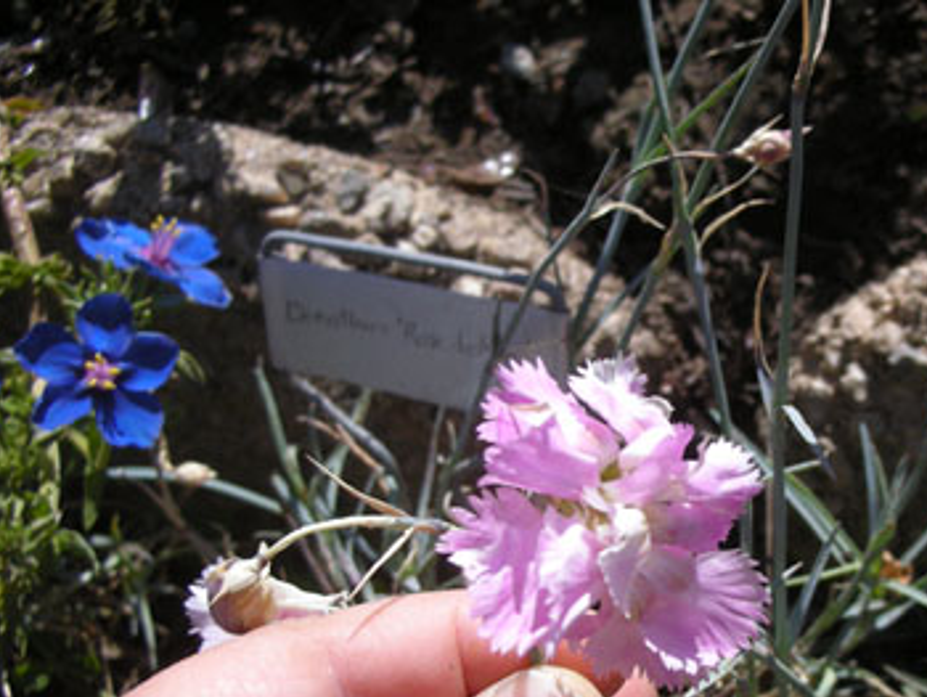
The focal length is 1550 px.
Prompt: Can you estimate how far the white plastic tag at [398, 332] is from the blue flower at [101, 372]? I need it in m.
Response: Roughly 0.06 m in a straight line.

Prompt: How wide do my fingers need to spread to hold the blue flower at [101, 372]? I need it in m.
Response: roughly 0.03 m

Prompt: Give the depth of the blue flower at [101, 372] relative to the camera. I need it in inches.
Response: Roughly 11 in.

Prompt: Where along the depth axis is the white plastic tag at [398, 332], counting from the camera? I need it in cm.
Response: 31 cm or so.

